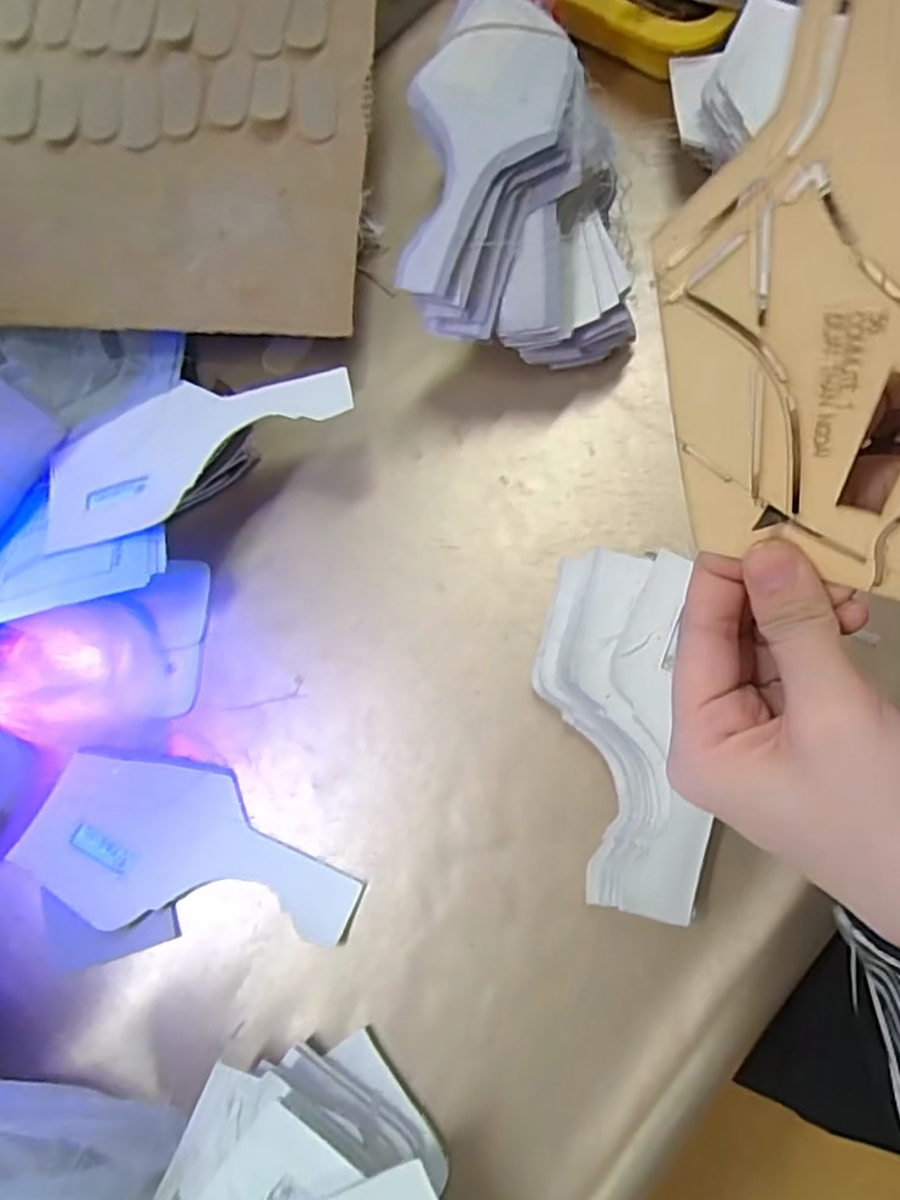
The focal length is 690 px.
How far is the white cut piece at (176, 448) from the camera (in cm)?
35.9
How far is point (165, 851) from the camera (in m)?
0.34
